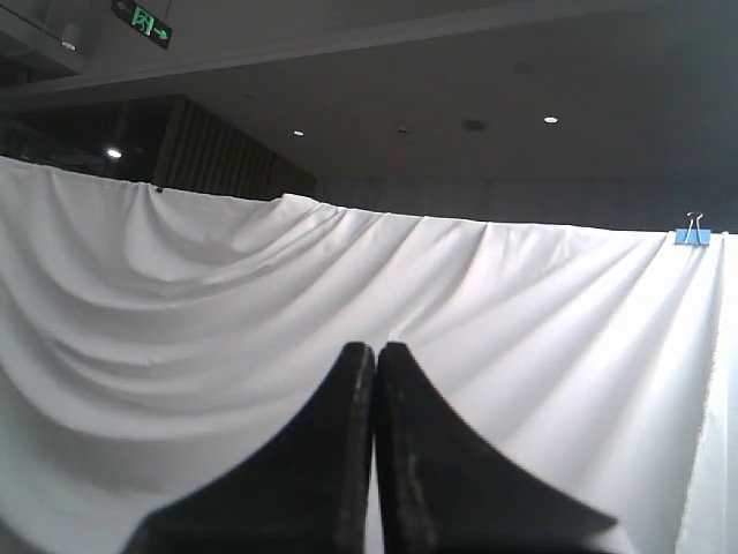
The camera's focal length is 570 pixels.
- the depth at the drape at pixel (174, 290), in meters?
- 1.160 m
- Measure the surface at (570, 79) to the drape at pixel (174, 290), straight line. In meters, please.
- 2.015 m
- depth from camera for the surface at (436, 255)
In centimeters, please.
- 103.6 cm
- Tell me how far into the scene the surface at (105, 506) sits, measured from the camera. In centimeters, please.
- 113.3 cm
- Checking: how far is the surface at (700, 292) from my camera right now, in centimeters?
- 88.9 cm
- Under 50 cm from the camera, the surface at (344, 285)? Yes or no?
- No
